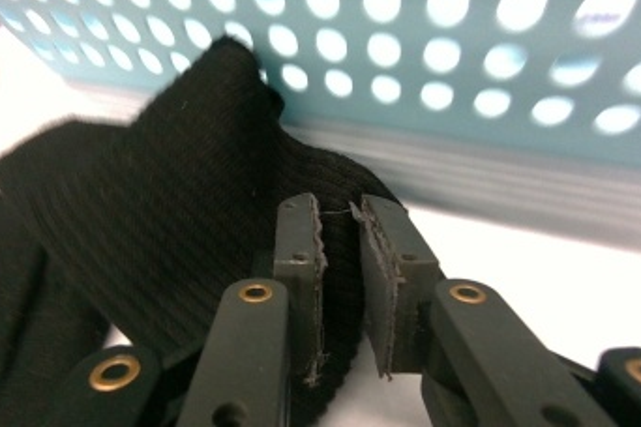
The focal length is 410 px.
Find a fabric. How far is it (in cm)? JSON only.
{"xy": [143, 201], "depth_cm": 9.2}
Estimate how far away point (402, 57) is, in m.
0.11
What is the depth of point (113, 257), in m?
0.09
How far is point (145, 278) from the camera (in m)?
0.09
